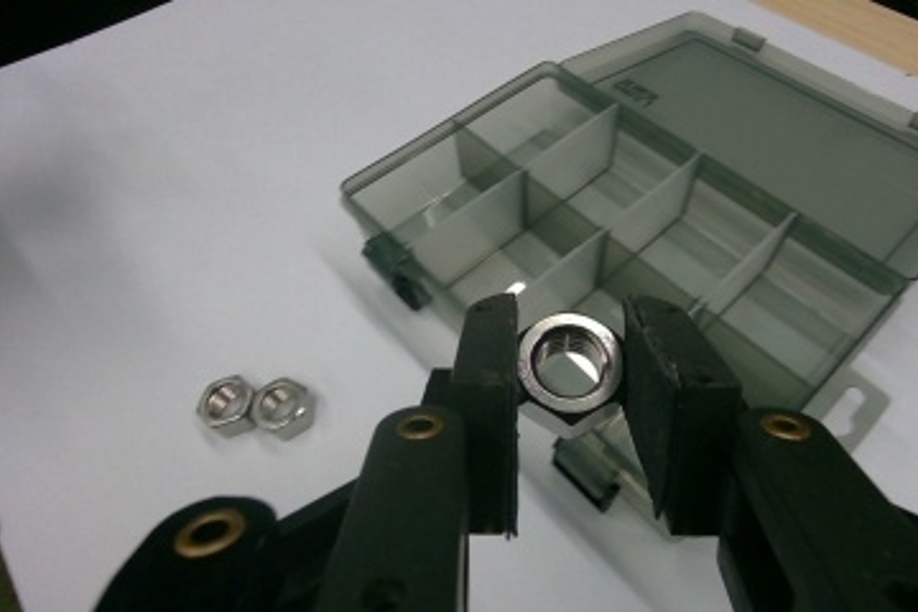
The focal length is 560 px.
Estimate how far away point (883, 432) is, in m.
0.219
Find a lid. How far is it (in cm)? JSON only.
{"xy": [873, 167], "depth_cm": 29.0}
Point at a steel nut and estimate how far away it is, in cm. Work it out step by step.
Position in the image: (284, 406)
Edge pixels: (253, 408), (312, 408)
Size in the image = 312 - 253 = 59 px
Real size ≈ 2.3 cm
Depth = focal length · real size / size in the image = 560 · 2.3 / 59 = 21.8 cm
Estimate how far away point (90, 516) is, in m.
0.210
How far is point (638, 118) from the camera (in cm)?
26.3
